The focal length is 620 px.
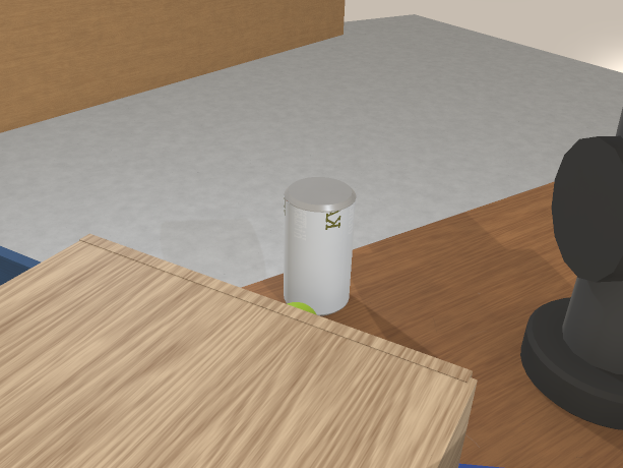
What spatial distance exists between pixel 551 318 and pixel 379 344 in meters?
0.31

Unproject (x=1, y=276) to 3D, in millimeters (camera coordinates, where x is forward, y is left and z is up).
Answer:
(420, 207, -28)

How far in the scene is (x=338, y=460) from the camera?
9.64 inches

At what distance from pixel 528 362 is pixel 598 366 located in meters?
0.06

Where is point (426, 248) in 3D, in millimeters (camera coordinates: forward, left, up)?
(720, -134, -17)

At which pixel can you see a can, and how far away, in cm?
[318,243], 55.9 cm

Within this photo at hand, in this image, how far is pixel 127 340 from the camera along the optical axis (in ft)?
1.00

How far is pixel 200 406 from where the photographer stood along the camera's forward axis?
268 millimetres

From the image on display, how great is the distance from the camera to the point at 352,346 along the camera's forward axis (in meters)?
0.30

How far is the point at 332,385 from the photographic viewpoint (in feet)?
0.92

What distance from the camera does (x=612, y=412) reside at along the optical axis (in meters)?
0.48

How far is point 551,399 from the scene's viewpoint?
509mm

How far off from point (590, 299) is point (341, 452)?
31.8 centimetres

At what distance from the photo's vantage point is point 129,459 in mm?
243

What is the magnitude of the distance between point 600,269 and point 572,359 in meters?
0.10
